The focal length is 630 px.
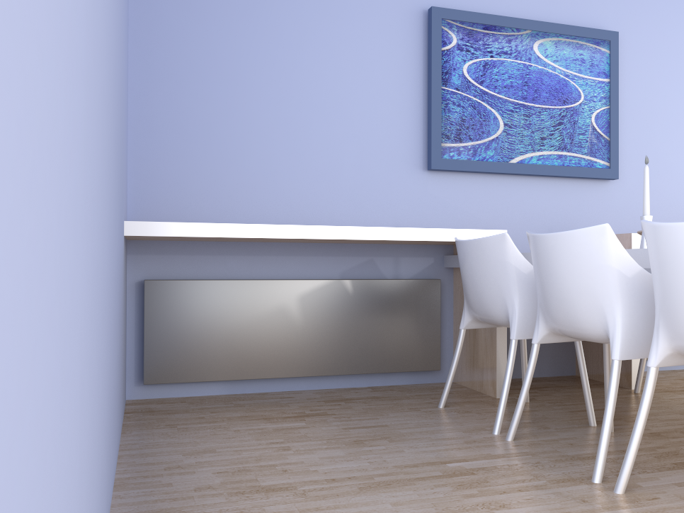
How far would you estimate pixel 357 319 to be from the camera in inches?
131

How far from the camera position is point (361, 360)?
332cm

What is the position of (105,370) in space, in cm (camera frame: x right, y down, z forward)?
(-55, 26, 145)

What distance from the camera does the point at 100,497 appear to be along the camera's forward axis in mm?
1306

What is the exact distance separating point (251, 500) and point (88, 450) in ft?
2.72

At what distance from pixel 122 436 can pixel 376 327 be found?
1435 millimetres

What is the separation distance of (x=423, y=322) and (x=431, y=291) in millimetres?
177

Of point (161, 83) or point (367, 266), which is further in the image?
point (367, 266)

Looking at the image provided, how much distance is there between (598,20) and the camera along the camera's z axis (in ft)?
12.8

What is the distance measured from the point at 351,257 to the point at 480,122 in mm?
1070

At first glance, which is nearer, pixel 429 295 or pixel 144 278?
pixel 144 278

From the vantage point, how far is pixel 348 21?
3414mm

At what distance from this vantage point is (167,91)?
312 cm

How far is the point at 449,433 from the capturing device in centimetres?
246

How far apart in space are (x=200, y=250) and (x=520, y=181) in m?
1.90

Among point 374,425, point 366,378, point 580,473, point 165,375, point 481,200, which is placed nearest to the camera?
point 580,473

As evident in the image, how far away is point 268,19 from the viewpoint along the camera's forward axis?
3282 millimetres

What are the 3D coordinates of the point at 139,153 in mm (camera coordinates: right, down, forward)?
(-993, -506, 3080)

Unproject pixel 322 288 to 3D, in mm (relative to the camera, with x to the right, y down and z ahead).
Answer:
(-102, 164, 3265)

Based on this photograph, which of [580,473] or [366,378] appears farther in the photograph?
[366,378]

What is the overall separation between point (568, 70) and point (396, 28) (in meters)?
1.09

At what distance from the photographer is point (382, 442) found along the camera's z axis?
2331 millimetres

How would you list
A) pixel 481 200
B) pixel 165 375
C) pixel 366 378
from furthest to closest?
pixel 481 200, pixel 366 378, pixel 165 375
